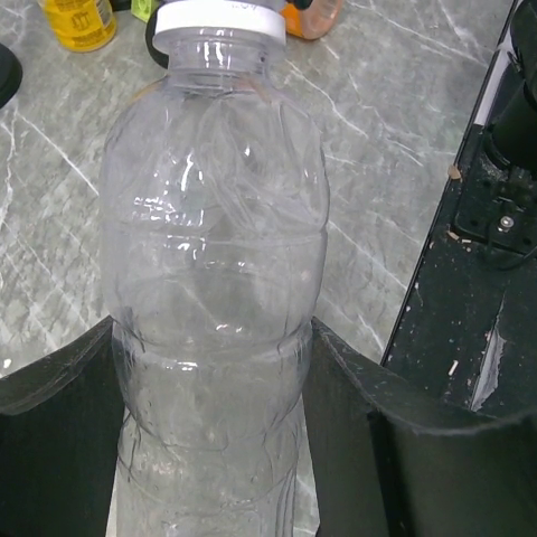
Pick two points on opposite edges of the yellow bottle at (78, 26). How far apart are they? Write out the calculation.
Physical size ≈ 6.6 cm
Edge pixels: (50, 26), (115, 26)
Size in the image = 115 - 50 = 65 px
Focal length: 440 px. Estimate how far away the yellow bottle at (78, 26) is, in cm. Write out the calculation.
Distance = focal length * physical size / size in the image = 440 * 6.6 / 65 = 44.7 cm
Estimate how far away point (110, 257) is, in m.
0.105
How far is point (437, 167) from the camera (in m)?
0.378
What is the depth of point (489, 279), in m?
0.330
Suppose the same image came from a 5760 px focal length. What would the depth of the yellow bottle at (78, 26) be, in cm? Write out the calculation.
Distance = focal length * physical size / size in the image = 5760 * 6.6 / 65 = 584.9 cm
